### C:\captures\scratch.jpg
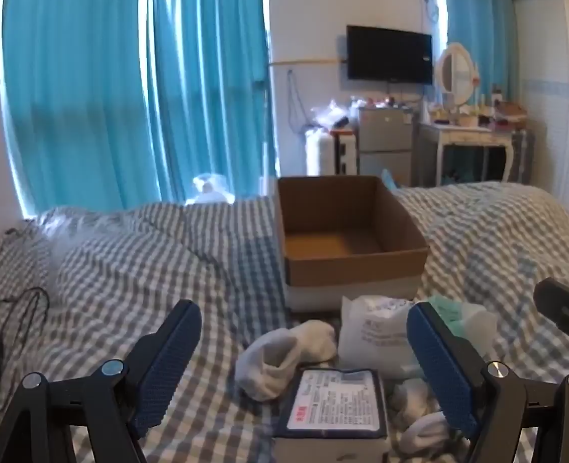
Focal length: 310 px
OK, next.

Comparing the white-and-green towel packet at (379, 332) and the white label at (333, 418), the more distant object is the white-and-green towel packet.
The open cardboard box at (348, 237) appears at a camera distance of 22.1 inches.
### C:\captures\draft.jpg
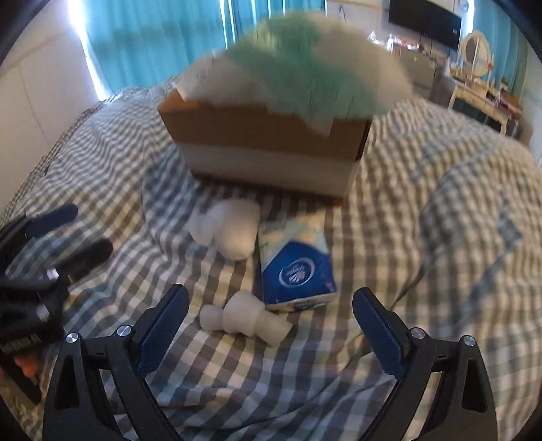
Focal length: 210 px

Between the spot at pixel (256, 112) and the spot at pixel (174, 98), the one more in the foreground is the spot at pixel (256, 112).
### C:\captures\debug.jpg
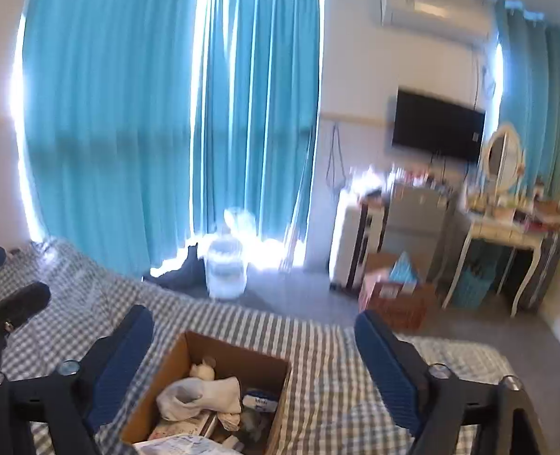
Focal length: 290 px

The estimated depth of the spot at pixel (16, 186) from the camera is 27.1 inches.
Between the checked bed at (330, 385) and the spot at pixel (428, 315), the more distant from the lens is the spot at pixel (428, 315).
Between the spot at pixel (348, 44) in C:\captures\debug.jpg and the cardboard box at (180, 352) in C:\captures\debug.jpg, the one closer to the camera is the cardboard box at (180, 352) in C:\captures\debug.jpg.
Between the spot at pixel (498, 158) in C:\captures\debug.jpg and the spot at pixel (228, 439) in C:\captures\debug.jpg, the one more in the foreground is the spot at pixel (228, 439) in C:\captures\debug.jpg.
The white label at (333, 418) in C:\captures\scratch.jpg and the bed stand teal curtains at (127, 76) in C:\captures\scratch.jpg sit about 81.0 inches from each other.
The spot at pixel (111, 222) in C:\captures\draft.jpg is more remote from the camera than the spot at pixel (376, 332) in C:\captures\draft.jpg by 4.9 inches.
